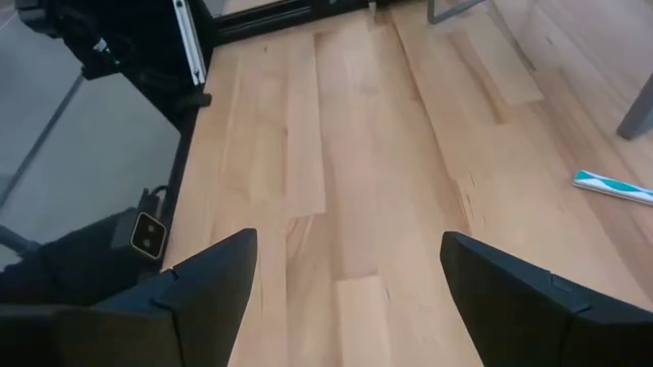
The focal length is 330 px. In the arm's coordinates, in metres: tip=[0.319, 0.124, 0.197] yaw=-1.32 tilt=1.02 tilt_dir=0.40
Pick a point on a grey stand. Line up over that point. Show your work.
Grey stand: at (636, 125)
Where the gripper would land: (398, 353)
Gap right in the picture ~ 0.255 m
Gap up in the picture ~ 0.186 m
Picture right, in the arm's axes = (cos(yaw), sin(yaw)) = (cos(-1.32), sin(-1.32)) = (0.248, -0.969)
Picture up, in the arm's axes = (-sin(yaw), cos(yaw)) = (0.969, 0.248)
Move = gap right * picture right + gap up * picture up = 0.255 * (0.248, -0.969) + 0.186 * (0.969, 0.248) = (0.243, -0.201) m
Target = tip + move = (0.319, 0.124) + (0.243, -0.201) = (0.562, -0.077) m
Distance to move = sqrt(0.243**2 + (-0.201)**2) = 0.315 m
Lined up before the move (within 0.02 m)? 0.315 >= 0.02, so no
